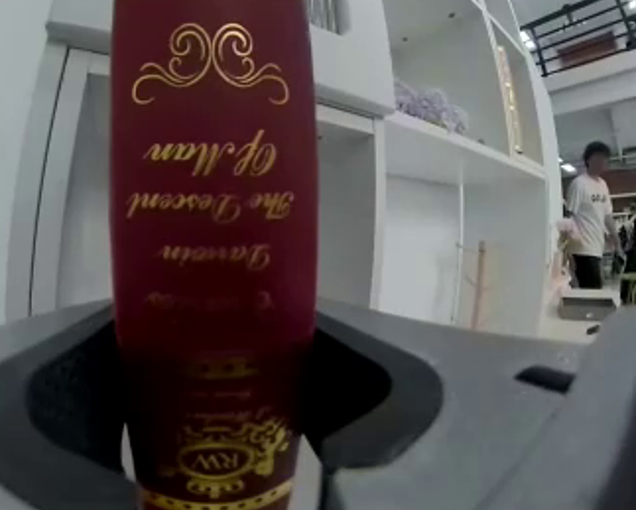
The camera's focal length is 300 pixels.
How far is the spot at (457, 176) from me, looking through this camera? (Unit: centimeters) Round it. 70 centimeters
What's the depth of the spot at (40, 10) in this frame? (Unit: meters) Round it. 0.18 meters
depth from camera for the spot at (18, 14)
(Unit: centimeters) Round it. 17 centimeters
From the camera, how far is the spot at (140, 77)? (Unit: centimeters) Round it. 5 centimeters
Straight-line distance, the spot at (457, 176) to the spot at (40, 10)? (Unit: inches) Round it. 34 inches
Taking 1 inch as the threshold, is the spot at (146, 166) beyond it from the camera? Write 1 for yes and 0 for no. 1
